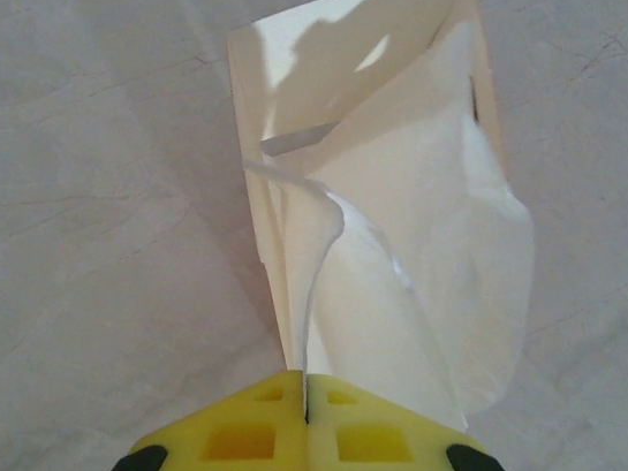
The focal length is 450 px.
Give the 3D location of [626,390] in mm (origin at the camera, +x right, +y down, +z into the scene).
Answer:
(134, 67, 199)

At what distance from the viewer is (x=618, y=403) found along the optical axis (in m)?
0.198

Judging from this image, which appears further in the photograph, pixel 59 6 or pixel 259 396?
pixel 59 6

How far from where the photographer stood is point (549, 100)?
20.1 cm

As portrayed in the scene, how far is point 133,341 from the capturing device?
0.618ft

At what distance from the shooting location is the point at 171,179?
19.1 centimetres

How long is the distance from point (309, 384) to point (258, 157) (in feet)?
0.396

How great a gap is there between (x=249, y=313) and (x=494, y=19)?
0.169 m

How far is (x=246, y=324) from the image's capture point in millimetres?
191

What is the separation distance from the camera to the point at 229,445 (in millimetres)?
71

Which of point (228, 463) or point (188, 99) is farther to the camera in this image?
point (188, 99)

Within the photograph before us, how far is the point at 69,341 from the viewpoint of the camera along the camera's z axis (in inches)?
7.35

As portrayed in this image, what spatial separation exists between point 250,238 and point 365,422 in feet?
0.422

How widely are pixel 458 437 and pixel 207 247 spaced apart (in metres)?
0.143

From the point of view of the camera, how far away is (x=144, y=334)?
189 mm

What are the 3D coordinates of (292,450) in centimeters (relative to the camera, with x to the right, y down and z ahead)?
(-0.3, 3.0, 6.3)
